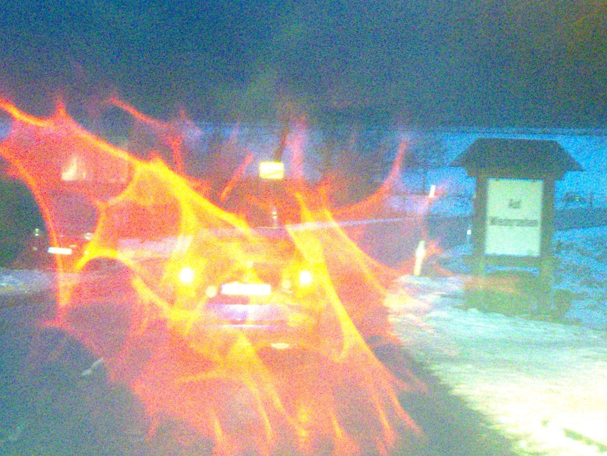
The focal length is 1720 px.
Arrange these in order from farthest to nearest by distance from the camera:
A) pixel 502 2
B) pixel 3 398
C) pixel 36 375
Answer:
pixel 502 2 → pixel 36 375 → pixel 3 398

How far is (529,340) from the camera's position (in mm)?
24305

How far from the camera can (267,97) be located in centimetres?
6830

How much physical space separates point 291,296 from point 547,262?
10833 millimetres

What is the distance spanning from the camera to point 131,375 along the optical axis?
1783 centimetres

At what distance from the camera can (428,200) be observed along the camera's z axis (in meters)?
43.4

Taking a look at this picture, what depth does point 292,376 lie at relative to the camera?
17.9 meters

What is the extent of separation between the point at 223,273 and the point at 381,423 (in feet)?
15.4

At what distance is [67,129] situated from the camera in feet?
154

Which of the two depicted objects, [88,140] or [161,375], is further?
[88,140]

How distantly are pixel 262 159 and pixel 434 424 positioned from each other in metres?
55.1

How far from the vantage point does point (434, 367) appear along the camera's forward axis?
18918 mm

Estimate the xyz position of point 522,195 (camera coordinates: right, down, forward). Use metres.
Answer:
(3.59, -0.53, 28.11)

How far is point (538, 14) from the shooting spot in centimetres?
2091

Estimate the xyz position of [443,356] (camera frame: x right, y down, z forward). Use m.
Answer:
(1.68, 1.53, 20.66)

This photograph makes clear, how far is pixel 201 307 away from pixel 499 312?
408 inches

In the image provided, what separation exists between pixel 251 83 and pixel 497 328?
4386 cm

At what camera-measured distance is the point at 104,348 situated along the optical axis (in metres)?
21.0

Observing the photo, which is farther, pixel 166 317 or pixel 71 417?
pixel 166 317

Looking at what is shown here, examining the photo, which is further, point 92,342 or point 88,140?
point 88,140

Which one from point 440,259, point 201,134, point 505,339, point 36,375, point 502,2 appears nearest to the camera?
point 36,375

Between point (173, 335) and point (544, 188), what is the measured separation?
11.5 metres

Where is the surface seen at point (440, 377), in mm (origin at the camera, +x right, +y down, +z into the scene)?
(1433, 1550, 17955)
